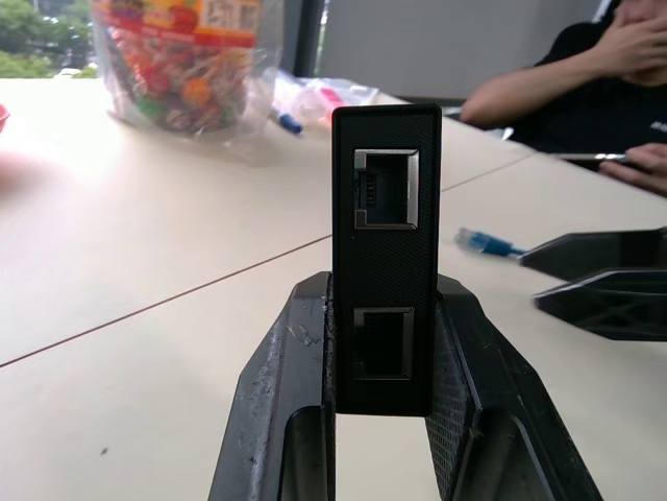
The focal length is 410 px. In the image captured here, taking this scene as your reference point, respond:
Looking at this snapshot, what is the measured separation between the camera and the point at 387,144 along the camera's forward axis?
7.6 centimetres

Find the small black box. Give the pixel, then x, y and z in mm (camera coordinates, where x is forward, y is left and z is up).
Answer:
(384, 252), at (78, -10, 0)

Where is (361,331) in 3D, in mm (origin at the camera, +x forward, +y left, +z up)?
(79, -5, -15)

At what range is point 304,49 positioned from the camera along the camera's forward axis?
2.632 ft

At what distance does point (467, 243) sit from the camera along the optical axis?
28.9cm

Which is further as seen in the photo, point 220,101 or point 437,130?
point 220,101

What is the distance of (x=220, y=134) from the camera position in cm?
39.6

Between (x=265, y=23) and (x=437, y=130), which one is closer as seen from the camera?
(x=437, y=130)

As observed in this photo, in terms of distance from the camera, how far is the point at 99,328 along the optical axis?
0.611ft

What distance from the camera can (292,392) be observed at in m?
0.06

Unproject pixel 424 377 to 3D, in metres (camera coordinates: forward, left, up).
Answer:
(0.074, -0.017, -0.023)

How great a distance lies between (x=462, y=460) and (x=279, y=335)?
0.04 m

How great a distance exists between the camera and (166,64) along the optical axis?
339 millimetres

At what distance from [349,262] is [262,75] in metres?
0.40

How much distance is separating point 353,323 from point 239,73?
37.1 centimetres

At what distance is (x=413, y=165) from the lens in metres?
0.08

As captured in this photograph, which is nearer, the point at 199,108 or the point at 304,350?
the point at 304,350
